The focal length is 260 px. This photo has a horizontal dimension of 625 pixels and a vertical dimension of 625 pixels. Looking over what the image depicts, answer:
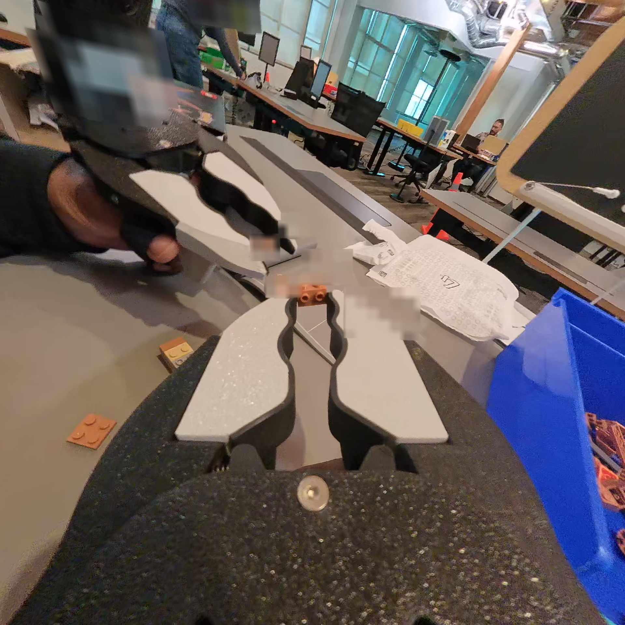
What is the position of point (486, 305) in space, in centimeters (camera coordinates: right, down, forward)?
(24.2, -0.9, 36.5)

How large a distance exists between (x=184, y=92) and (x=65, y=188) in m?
0.446

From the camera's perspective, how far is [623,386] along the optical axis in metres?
0.274

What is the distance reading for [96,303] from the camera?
20.8 centimetres

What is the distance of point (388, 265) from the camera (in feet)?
1.292

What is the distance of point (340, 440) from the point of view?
77mm

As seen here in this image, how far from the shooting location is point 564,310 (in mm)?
238

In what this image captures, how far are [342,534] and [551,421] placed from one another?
0.177m

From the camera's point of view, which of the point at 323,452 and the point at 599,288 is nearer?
the point at 323,452

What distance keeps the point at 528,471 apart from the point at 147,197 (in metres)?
0.262

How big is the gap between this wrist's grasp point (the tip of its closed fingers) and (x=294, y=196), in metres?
0.422

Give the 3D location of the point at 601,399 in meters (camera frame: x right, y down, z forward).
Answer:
(0.318, 0.096, 0.289)

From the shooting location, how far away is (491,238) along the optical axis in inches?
54.50

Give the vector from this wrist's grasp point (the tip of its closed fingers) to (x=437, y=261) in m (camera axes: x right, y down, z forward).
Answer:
(0.200, -0.072, 0.274)

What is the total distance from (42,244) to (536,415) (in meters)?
0.391

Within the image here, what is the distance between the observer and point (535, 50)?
4489 millimetres

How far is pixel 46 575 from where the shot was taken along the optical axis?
0.140 ft

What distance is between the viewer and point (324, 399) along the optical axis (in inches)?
8.38

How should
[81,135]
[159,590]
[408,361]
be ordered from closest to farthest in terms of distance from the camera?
[159,590], [408,361], [81,135]

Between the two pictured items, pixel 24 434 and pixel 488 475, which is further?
pixel 24 434

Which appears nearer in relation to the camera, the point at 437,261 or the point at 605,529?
the point at 605,529

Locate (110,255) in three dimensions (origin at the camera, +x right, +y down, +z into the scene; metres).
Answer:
(-0.192, -0.054, 0.249)

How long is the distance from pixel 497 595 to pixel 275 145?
2.818 ft

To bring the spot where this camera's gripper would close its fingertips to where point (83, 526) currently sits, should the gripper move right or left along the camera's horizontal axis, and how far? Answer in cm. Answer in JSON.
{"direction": "left", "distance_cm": 4.2}

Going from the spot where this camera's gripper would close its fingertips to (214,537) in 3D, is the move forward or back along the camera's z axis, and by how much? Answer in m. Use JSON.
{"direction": "back", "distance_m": 0.100}

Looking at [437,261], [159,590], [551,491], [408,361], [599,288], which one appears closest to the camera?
[159,590]

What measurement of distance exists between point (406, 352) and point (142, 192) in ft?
0.527
